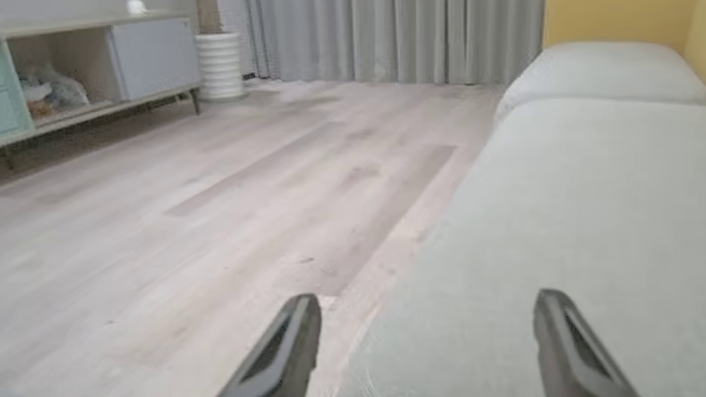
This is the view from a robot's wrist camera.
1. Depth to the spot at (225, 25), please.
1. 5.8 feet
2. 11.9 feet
2
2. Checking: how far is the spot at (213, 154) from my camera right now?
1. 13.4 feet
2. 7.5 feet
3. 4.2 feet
2
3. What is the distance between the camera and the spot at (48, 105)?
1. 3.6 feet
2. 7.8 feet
2
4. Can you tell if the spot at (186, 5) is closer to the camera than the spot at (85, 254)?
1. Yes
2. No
2
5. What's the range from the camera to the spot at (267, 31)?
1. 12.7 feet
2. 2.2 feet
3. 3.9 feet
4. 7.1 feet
1
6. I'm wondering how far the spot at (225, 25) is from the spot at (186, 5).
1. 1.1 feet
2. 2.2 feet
1
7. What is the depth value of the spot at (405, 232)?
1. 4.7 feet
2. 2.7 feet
1
